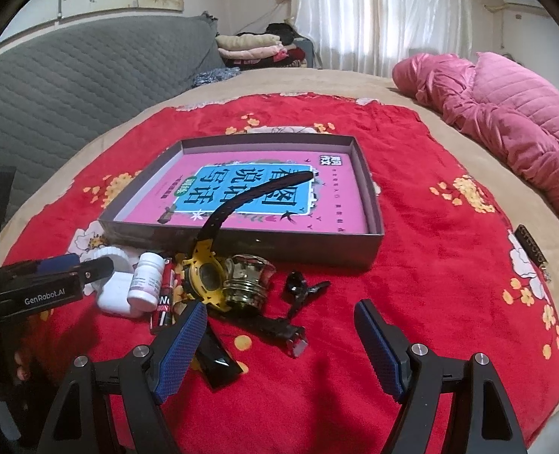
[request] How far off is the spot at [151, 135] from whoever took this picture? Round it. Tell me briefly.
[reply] Approximately 20 in.
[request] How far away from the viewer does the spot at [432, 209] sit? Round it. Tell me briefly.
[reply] The camera is 10 in from the spot at [432, 209].
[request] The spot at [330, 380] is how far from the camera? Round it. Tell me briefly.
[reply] I'd estimate 5 in.
